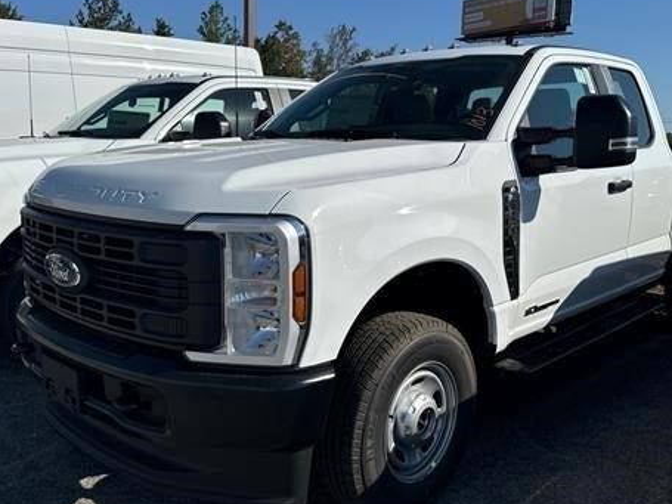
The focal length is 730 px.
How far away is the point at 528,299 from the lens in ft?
11.4

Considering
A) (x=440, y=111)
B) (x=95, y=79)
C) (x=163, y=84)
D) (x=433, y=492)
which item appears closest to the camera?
(x=433, y=492)

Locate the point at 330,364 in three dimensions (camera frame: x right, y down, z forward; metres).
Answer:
(-0.02, 0.39, 2.52)

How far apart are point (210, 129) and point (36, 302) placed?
248 cm

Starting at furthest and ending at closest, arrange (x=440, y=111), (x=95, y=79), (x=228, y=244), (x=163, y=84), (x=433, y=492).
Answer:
(x=95, y=79), (x=163, y=84), (x=440, y=111), (x=433, y=492), (x=228, y=244)

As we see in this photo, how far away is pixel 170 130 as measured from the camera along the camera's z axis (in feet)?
20.0

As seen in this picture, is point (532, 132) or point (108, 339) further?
point (532, 132)

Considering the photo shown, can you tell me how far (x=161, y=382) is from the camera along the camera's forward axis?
2.46 meters

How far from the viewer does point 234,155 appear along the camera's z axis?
120 inches

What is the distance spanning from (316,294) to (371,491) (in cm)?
88

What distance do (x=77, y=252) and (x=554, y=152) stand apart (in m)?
2.31

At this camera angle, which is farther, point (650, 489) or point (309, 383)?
point (650, 489)

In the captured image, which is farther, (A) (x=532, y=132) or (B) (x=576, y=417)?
(B) (x=576, y=417)

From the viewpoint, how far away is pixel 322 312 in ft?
8.02

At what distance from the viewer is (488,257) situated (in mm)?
3143

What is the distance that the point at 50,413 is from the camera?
322 cm

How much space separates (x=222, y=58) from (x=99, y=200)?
24.6ft

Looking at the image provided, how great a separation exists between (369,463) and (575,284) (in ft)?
5.63

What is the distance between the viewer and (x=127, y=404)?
266cm

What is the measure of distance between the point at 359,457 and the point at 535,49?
2381 mm

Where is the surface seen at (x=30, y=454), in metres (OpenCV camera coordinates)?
(-1.55, 1.03, 3.80)

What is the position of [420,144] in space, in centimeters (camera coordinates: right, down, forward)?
(38, -48, 323)

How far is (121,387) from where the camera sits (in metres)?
2.65
